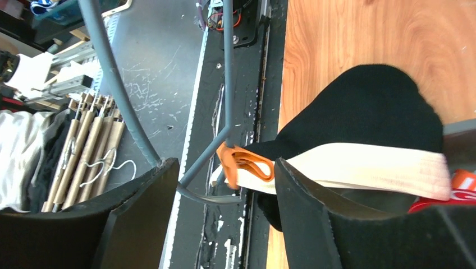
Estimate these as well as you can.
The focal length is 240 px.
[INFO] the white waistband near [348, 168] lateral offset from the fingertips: 10.0 centimeters to the right
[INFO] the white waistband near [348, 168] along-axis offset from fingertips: 2.6 centimeters
